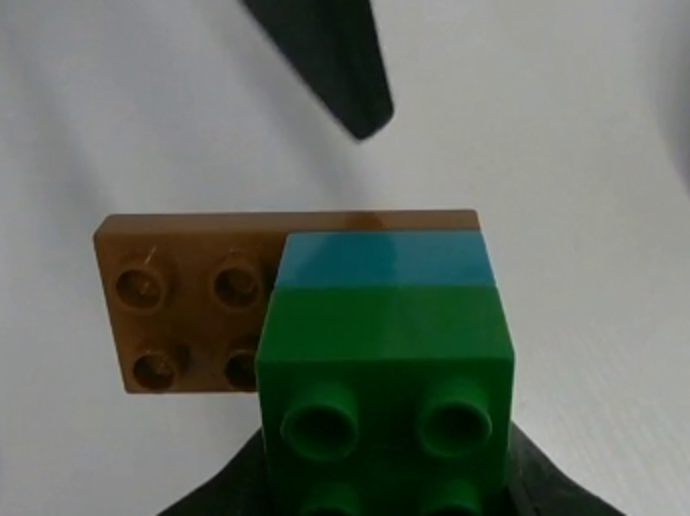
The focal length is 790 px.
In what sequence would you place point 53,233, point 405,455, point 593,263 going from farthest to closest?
point 53,233
point 593,263
point 405,455

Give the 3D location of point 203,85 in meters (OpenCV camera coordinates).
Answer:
(-0.058, -0.070, 0.333)

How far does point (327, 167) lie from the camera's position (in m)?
0.322

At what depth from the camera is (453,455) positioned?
96mm

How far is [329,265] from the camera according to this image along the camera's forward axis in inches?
4.66

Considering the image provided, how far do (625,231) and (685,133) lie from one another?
0.158 feet

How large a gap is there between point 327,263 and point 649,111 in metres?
0.241

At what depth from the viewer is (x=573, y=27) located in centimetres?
32.5

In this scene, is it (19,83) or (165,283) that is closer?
(165,283)

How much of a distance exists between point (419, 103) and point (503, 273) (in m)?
0.078

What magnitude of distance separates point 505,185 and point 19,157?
19.8 centimetres

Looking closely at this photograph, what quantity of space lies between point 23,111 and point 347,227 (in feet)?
0.820

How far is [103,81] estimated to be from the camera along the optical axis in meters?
0.337

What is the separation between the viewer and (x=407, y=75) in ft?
1.072

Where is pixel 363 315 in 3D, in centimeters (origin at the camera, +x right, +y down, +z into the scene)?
(0.2, 0.8, 10.5)

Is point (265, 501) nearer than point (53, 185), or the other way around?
point (265, 501)

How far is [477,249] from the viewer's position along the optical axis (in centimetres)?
12.2

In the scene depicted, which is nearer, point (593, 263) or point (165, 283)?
point (165, 283)

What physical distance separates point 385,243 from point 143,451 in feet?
0.702

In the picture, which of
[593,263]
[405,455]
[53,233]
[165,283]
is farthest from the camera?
[53,233]

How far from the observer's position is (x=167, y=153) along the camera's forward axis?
32.8 cm

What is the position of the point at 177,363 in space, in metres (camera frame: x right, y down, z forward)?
(-0.028, 0.018, 0.135)

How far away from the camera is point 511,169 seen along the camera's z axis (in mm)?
315
